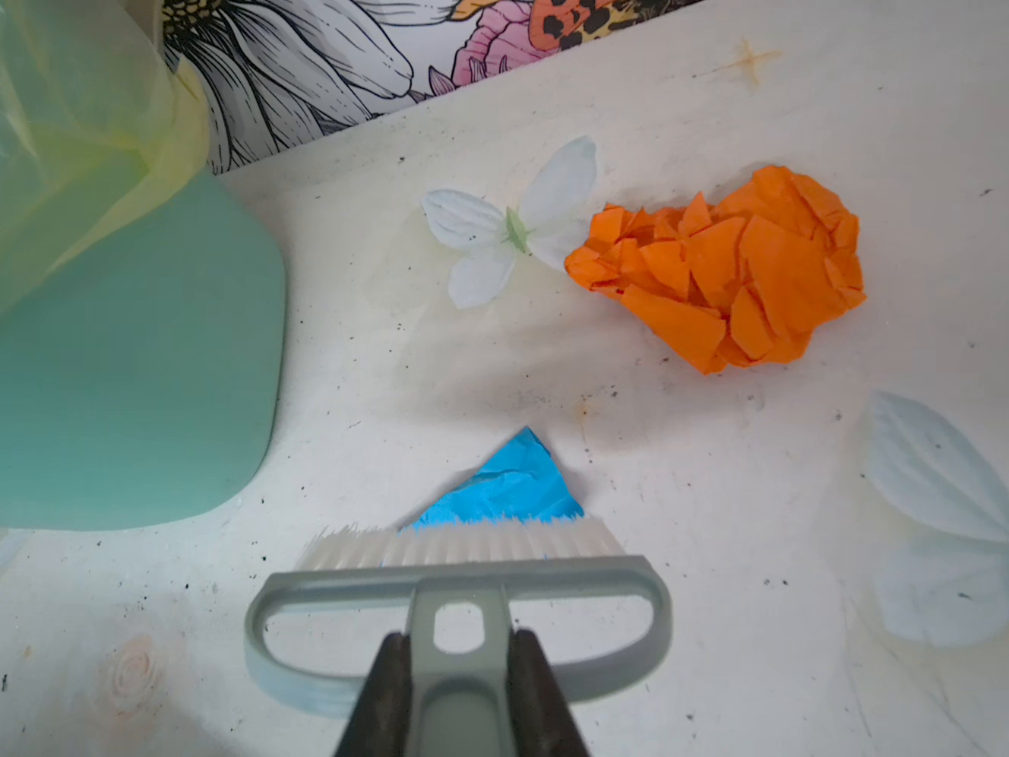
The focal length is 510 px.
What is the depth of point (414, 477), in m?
0.258
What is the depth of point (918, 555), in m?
0.183
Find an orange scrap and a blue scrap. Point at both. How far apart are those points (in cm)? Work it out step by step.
Orange scrap: pixel (722, 272), depth ~ 22.8 cm
Blue scrap: pixel (506, 489), depth ~ 23.2 cm
Gap in the image plane ~ 13.3 cm
Depth gap = 23.2 - 22.8 = 0.4 cm
Total distance = sqrt(gap in the image plane**2 + depth gap**2) = sqrt(13.3**2 + 0.4**2) = 13.3 cm
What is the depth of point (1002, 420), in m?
0.187
